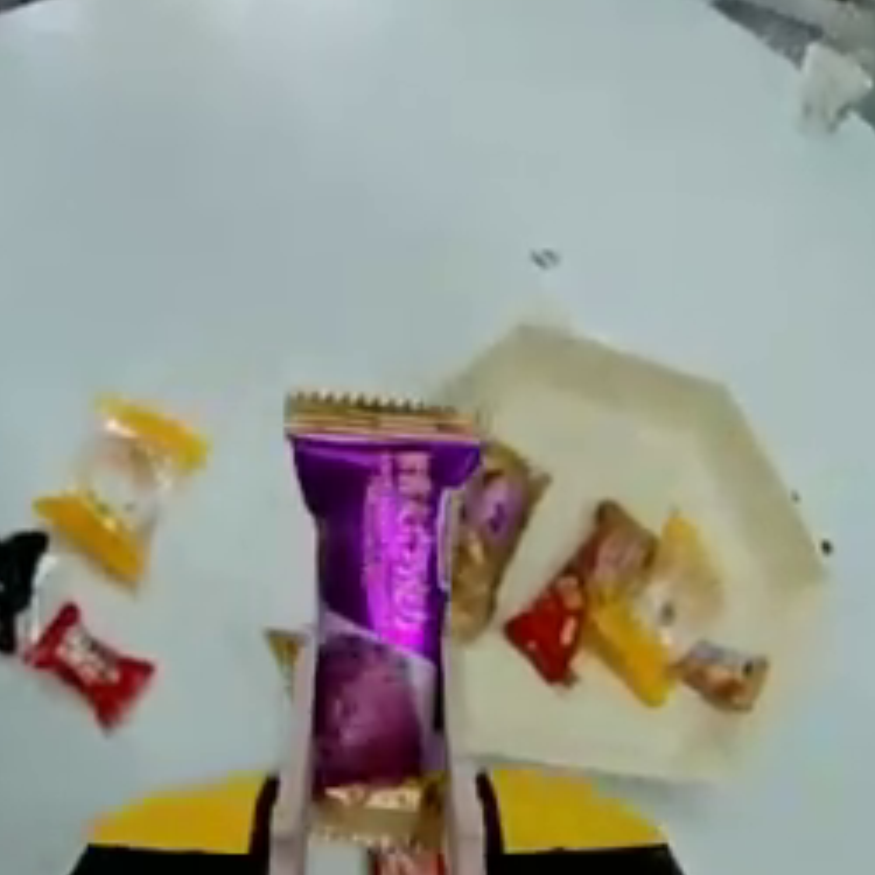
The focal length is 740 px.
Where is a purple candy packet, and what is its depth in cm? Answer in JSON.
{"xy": [379, 467], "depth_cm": 14.0}
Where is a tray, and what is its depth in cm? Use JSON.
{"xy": [621, 425], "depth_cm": 35.4}
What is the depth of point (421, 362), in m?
0.364
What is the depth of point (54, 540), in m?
0.285
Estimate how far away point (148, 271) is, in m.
0.373
